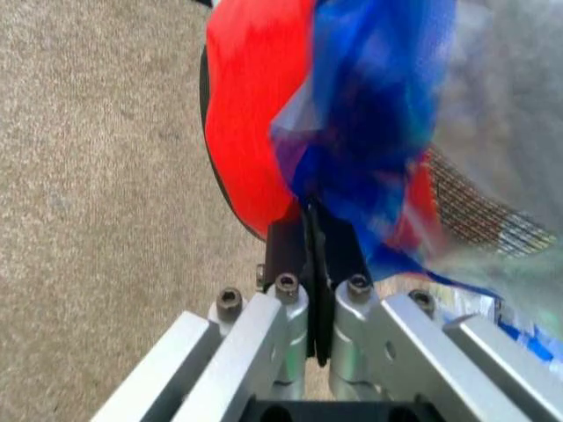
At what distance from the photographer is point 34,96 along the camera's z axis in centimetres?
29.6

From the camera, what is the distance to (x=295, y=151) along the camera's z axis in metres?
0.12

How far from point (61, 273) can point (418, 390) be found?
32.3cm

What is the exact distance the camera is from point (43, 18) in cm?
31.6

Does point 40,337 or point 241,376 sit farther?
point 40,337

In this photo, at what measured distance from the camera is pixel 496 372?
6.6 cm

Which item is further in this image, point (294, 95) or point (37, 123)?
point (37, 123)

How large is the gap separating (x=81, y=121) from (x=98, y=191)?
0.06 m

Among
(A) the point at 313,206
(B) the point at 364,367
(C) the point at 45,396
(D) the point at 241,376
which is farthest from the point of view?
(C) the point at 45,396

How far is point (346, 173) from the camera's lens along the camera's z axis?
0.11 m

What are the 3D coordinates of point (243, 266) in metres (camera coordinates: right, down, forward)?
(-0.050, 0.054, 0.388)

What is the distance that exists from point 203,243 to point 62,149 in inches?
6.64

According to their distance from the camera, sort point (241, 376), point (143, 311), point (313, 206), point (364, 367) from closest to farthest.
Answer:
point (241, 376), point (364, 367), point (313, 206), point (143, 311)

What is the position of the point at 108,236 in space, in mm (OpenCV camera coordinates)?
(-185, 19, 307)

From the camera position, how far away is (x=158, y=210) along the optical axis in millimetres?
343

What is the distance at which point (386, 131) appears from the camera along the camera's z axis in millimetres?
98

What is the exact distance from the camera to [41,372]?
9.91 inches

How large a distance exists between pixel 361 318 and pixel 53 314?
0.30 meters

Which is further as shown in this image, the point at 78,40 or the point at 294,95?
the point at 78,40

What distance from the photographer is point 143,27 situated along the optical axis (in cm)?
38.1

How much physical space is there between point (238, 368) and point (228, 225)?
1.099 feet

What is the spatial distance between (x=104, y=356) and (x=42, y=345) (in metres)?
0.05

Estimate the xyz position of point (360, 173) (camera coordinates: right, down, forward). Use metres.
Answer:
(0.031, -0.011, 0.111)
